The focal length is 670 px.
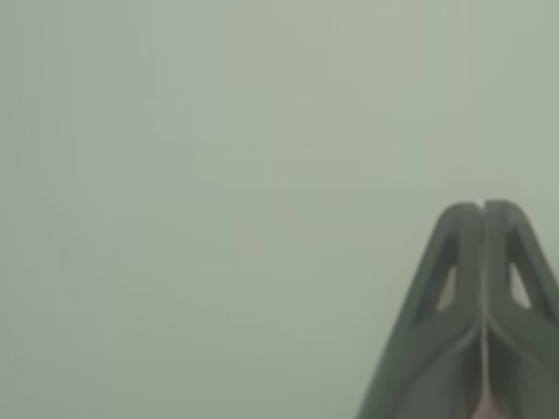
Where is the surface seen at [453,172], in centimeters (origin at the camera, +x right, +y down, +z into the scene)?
(18.7, -4.0, 71.9)

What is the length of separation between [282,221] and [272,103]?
4.45 inches

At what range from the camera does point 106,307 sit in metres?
0.62

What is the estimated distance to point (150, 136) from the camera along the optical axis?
1.952 ft

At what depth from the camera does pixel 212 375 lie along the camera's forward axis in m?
0.68

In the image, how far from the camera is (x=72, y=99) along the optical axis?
565 mm

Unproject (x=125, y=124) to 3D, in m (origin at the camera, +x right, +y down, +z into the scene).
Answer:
(-0.115, -0.068, 0.585)

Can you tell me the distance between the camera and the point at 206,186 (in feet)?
2.05

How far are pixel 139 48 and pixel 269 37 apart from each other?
0.10 metres

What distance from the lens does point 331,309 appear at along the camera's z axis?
713 mm

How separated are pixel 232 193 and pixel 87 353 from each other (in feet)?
0.57

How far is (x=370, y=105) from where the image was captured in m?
0.66

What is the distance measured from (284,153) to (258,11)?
128 mm

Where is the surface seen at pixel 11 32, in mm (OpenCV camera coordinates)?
(-181, -126, 537)

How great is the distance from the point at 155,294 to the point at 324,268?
0.16 m

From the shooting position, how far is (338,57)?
2.069 feet

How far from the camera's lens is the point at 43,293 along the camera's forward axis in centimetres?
60.4
